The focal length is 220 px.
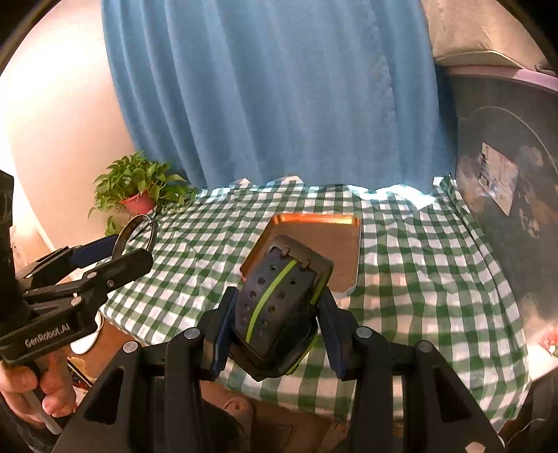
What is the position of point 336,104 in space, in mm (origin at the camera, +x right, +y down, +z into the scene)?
(164, -371, 505)

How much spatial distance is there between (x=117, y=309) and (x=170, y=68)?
0.845 meters

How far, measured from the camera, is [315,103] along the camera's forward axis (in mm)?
525

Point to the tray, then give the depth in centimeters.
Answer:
(335, 240), 51.3 centimeters

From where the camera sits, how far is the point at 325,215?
0.575 meters

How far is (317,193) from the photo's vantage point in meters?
0.706

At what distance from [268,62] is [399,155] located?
1.632 feet

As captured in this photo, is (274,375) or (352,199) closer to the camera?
(274,375)

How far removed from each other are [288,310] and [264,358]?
0.027 metres

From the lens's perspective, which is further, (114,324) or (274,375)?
(114,324)

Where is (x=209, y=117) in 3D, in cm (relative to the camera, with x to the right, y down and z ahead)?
(-25.3, -44.0, 67.7)

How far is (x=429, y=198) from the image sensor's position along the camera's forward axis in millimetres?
559

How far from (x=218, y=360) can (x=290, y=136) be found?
709 millimetres

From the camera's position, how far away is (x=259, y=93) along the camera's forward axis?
59.1 cm

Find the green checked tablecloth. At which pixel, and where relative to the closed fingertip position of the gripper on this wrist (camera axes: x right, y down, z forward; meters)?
(418, 279), offset (0.283, 0.050, 0.230)

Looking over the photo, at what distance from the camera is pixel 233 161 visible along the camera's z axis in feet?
2.656

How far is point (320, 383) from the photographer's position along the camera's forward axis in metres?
0.255

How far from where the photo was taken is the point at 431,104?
375mm

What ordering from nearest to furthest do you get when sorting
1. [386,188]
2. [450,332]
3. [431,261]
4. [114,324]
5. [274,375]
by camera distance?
[274,375], [450,332], [431,261], [114,324], [386,188]
